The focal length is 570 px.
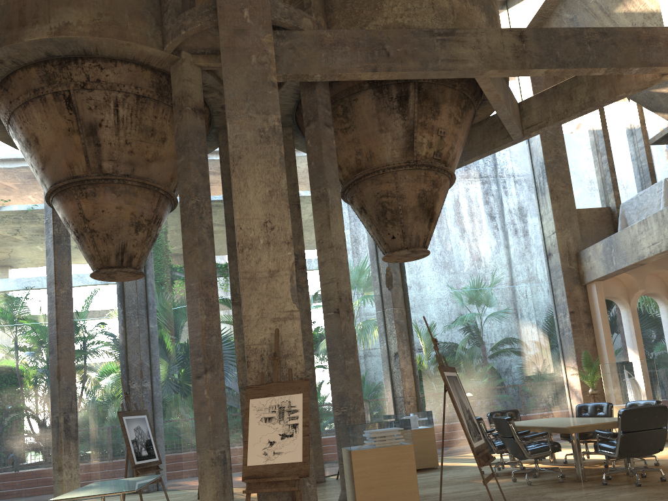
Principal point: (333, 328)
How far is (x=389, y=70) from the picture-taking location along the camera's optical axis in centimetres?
788

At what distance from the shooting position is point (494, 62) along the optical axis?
8.11m

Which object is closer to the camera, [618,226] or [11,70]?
[11,70]

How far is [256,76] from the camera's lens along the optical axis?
21.9 feet

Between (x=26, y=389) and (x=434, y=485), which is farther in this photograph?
(x=26, y=389)

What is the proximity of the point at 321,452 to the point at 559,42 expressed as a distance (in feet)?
24.2

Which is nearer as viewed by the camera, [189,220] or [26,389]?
[189,220]

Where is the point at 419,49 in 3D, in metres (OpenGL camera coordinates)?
(1.19, 3.88, -7.99)

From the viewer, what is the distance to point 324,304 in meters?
8.00

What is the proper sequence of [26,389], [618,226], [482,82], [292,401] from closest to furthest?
[292,401] < [482,82] < [618,226] < [26,389]

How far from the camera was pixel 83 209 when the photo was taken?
8.50m

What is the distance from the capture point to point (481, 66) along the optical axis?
8.07 m

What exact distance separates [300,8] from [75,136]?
3.87m

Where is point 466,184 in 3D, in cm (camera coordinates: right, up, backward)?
(1269, 1368, -5482)

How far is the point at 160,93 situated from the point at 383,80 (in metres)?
3.31

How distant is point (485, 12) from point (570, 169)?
174ft

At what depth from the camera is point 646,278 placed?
12.8 m

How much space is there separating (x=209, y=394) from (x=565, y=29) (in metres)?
7.27

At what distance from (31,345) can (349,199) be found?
38902mm

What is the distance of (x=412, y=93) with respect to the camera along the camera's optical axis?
872 cm

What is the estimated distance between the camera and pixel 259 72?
669 cm

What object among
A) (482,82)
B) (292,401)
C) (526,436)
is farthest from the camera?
(482,82)

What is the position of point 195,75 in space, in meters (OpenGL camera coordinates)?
(-1.99, 3.62, -8.22)
